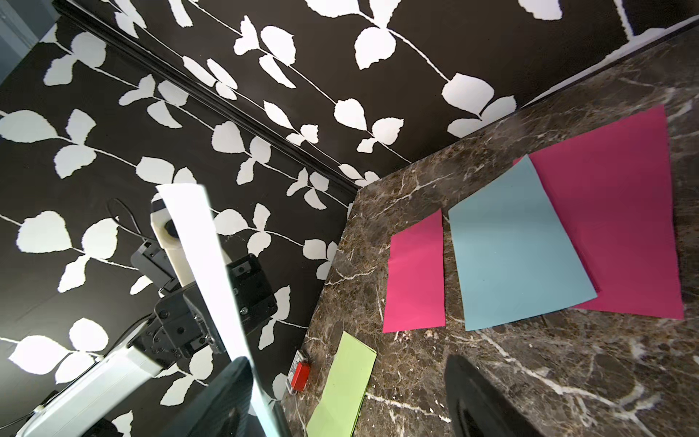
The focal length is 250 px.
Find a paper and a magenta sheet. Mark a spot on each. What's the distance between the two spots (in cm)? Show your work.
Paper: at (522, 276), depth ≈ 30.3 cm
Magenta sheet: at (416, 260), depth ≈ 48.1 cm
Difference in the image plane ≈ 8.1 cm
Depth difference = 48.1 - 30.3 = 17.8 cm
Straight-line distance = √(difference in the image plane² + depth difference²) = √(8.1² + 17.8²) = 19.6 cm
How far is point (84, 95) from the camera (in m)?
0.648
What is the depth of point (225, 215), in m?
0.765
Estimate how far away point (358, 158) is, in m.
0.783
